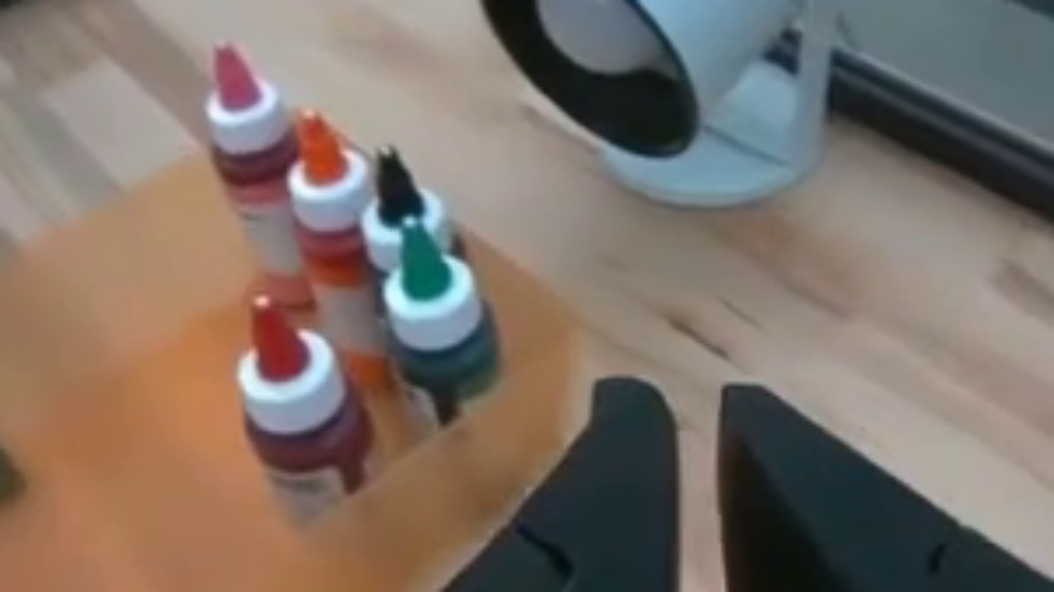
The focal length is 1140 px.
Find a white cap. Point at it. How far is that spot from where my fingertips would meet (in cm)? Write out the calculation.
Where the fingertips would meet: pixel (695, 421), depth ≈ 10.9 cm
White cap: pixel (288, 408), depth ≈ 31.5 cm
Forward = object depth − fingertip depth = 31.5 − 10.9 = 20.6 cm
Right of the fingertips ≈ -9.3 cm
Down from the fingertips ≈ 3.2 cm
Distance = √(forward² + right² + down²) = √(20.6² + (-9.3)² + 3.2²) = 22.8 cm
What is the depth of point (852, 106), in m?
0.535
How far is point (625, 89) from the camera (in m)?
0.458
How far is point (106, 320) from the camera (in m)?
0.448
